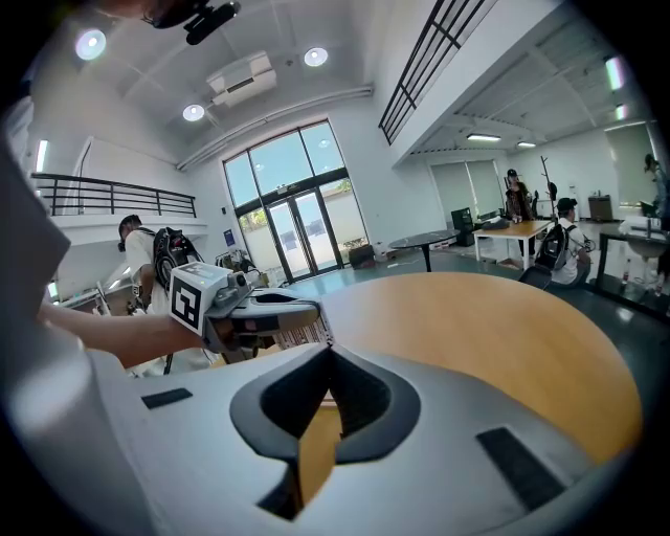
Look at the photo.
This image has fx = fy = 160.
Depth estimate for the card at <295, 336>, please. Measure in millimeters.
198 millimeters
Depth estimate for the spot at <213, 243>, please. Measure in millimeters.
3982 millimeters
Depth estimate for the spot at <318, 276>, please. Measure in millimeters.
4223 millimeters
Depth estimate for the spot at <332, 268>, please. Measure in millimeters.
4315 millimeters
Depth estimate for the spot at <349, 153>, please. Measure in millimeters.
3472 millimeters
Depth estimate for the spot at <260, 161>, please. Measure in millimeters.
3734 millimeters
